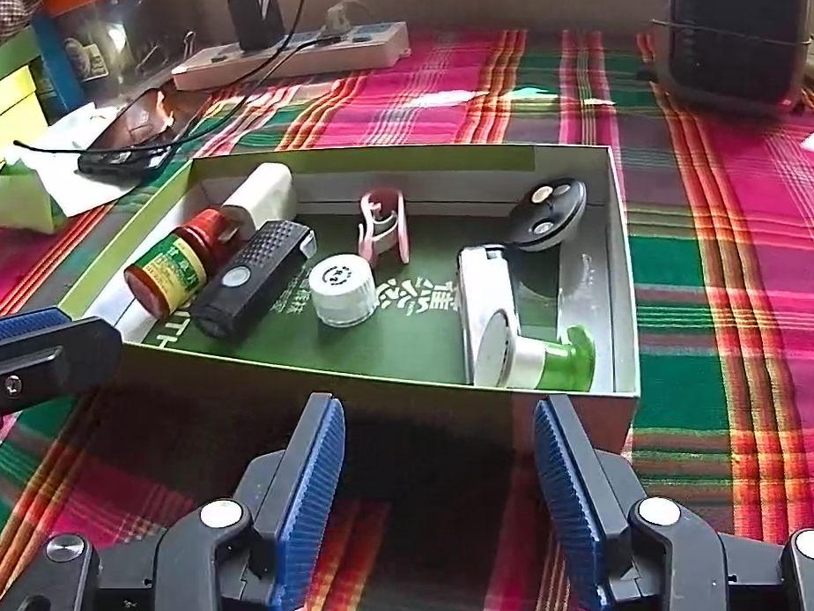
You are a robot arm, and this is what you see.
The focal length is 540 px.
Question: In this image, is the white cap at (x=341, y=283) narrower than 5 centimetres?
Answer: Yep.

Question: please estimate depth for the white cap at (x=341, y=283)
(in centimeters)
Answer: 22.2 centimetres.

